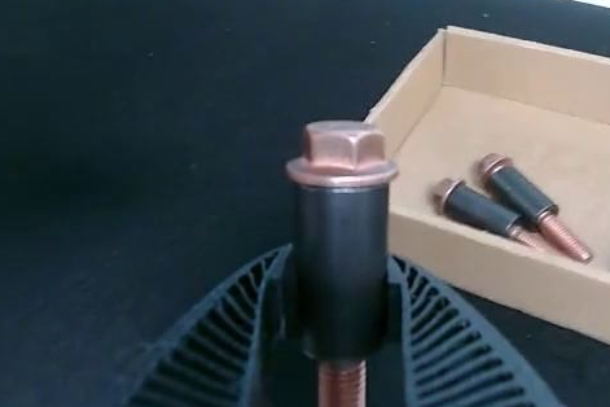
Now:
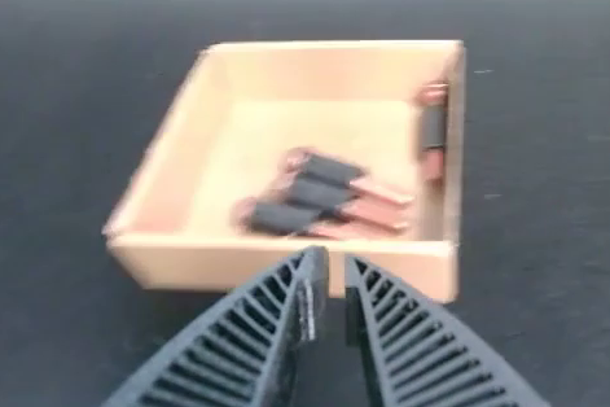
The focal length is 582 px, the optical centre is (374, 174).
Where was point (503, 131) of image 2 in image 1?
out of view
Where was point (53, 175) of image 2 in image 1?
[267, 109]
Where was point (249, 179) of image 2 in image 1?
[446, 163]
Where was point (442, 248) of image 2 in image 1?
out of view
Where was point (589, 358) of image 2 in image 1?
out of view
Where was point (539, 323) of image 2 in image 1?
out of view
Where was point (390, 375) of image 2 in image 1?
on the gripper
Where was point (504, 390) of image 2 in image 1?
on the gripper
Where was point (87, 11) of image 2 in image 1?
out of view
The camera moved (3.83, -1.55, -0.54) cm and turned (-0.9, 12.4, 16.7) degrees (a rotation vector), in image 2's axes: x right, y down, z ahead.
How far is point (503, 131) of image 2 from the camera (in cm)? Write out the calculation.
In image 1: out of view, so can't triangulate
Depth ≈ 34.8 cm
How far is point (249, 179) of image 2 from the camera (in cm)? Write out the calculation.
In image 1: (446, 163)
Lens distortion: small
With the camera's turn undone = (446, 163) rotated by (0.9, -12.4, -16.7) degrees = (314, 152)
Parallax in x = 314 − 249 = 65 px
Pixels from centre = 314 − 374 = -60 px
Depth = (focal length × move right − pixels from centre × move ahead) ÷ parallax = (582 × 3.83 − (-60) × (-0.54)) ÷ 65 = (2229.06 − 32.4) ÷ 65 = 2196.66 ÷ 65 = 33.8 cm
